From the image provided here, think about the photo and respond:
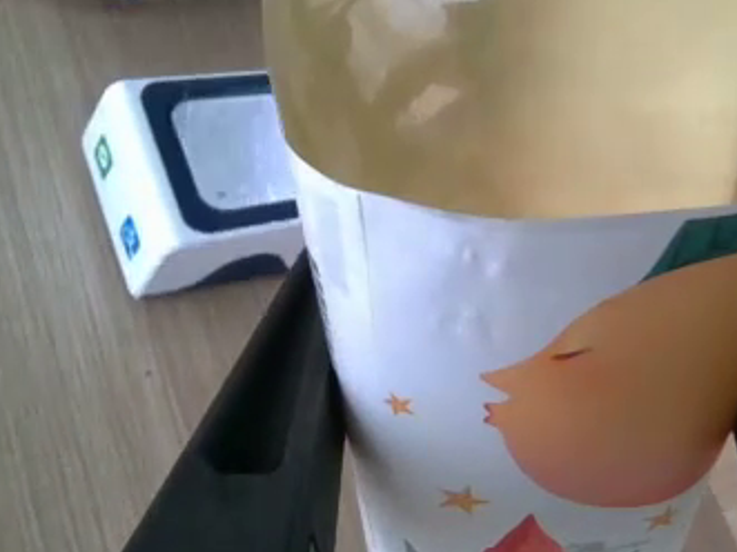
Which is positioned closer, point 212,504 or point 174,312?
point 212,504

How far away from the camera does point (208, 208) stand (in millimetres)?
360

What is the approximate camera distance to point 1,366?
13.28 inches

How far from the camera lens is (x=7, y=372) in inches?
13.30

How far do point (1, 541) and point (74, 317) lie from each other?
0.10 m

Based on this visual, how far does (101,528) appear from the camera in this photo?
326 mm

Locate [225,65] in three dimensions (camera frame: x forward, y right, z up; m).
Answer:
(0.479, -0.088, 0.134)

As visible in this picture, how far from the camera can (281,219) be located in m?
0.38

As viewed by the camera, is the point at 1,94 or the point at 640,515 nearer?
the point at 640,515

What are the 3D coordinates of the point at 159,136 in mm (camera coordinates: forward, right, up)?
(365, -98, 67)

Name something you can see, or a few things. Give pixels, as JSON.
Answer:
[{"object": "jar", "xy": [566, 223]}]

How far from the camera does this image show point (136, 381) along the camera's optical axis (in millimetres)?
361

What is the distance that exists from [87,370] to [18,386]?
29mm

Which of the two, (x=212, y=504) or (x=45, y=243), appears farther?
(x=45, y=243)

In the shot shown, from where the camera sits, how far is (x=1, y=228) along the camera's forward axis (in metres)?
0.37

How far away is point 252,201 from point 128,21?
166 mm

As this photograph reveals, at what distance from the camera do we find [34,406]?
0.34 metres

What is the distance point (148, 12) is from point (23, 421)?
263 millimetres
